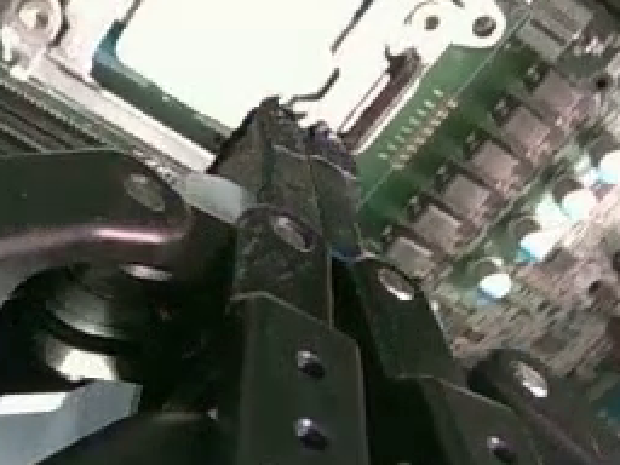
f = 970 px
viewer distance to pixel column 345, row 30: 20.5 centimetres
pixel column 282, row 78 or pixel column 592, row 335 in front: Pixel column 282, row 78
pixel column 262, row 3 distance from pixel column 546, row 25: 6.4 centimetres
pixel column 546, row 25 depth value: 21.6 centimetres
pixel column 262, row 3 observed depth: 19.9 centimetres
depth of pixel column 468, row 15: 21.1 centimetres
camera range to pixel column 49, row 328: 10.5 centimetres
